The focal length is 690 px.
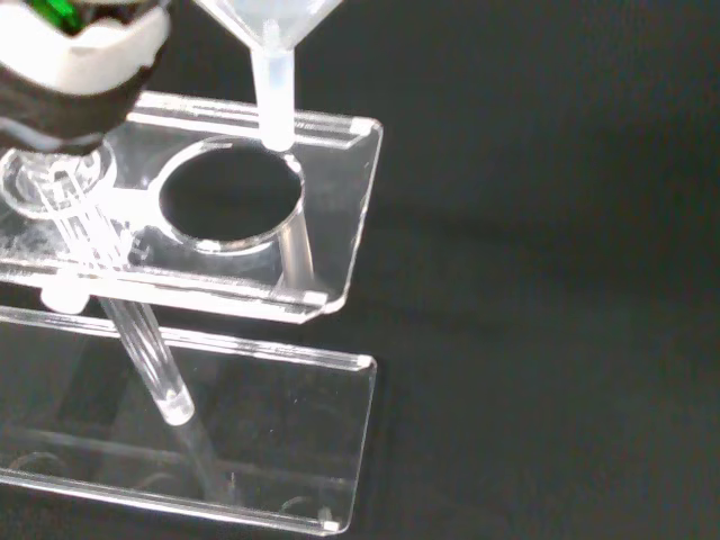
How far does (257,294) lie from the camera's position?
0.189 meters

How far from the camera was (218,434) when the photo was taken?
0.359 metres

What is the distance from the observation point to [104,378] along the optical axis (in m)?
0.378

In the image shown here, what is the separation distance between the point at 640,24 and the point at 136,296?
51.4cm

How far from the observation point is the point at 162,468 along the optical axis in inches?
13.73

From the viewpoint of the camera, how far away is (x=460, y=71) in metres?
0.532

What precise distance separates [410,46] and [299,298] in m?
0.412

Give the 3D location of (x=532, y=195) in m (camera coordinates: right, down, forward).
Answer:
(0.113, -0.051, 0.457)

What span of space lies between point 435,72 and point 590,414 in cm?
29.0

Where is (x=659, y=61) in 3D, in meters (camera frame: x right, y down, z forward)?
(0.229, -0.163, 0.537)

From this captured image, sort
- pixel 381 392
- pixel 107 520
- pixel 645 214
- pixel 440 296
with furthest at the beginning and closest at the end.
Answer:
pixel 645 214 > pixel 440 296 > pixel 381 392 > pixel 107 520

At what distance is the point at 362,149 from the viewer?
216 mm

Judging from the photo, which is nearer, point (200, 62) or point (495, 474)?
point (495, 474)

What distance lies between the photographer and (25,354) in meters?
0.387

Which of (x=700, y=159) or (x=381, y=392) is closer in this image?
(x=381, y=392)

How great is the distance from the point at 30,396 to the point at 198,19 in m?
0.343

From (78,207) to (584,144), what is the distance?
0.374 m

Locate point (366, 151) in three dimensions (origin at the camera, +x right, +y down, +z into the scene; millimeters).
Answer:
(1, -38, 216)

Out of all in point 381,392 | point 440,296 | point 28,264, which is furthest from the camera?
point 440,296

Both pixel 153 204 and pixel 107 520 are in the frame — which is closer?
pixel 153 204

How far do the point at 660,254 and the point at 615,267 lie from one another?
0.100 feet

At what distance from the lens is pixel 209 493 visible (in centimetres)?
34.2

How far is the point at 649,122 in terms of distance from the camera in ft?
1.630
